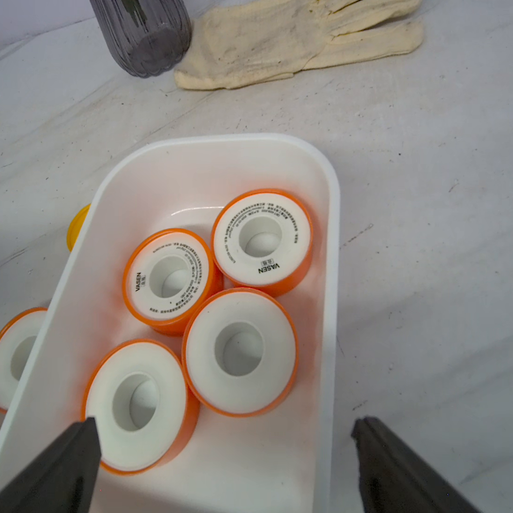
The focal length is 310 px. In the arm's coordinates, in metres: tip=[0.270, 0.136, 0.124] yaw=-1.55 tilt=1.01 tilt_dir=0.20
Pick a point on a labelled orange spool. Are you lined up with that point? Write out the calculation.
Labelled orange spool: at (172, 273)
Where the gripper would land if it went straight down: (272, 443)
Gap right in the image ≈ -0.067 m
Gap up in the image ≈ 0.107 m
Image right, in the arm's axes = (cos(yaw), sin(yaw)) = (cos(-1.55), sin(-1.55)) = (0.021, -1.000)
Image up, in the arm's axes = (-sin(yaw), cos(yaw)) = (1.000, 0.021)
Move = gap right × image right + gap up × image up = -0.067 × (0.021, -1.000) + 0.107 × (1.000, 0.021) = (0.106, 0.069) m
Target = tip + move = (0.270, 0.136) + (0.106, 0.069) = (0.376, 0.205) m
Length of the move = √(0.106² + 0.069²) = 0.126 m
Lined up (within 0.02 m)? 0.126 ≥ 0.02, so no
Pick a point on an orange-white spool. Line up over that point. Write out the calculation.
Orange-white spool: at (261, 236)
Where the gripper would land if it went straight down: (272, 443)
Gap right in the image ≈ 0.005 m (as if seen from straight overhead; perspective puts the point's pixel left of the landing spot)
Gap up in the image ≈ 0.126 m
Image right, in the arm's axes = (cos(yaw), sin(yaw)) = (cos(-1.55), sin(-1.55)) = (0.021, -1.000)
Image up, in the arm's axes = (-sin(yaw), cos(yaw)) = (1.000, 0.021)
Move = gap right × image right + gap up × image up = 0.005 × (0.021, -1.000) + 0.126 × (1.000, 0.021) = (0.126, -0.002) m
Target = tip + move = (0.270, 0.136) + (0.126, -0.002) = (0.396, 0.134) m
Length of the move = √(0.126² + (-0.002)²) = 0.126 m
Lined up before the move (within 0.02 m)? 0.126 ≥ 0.02, so no
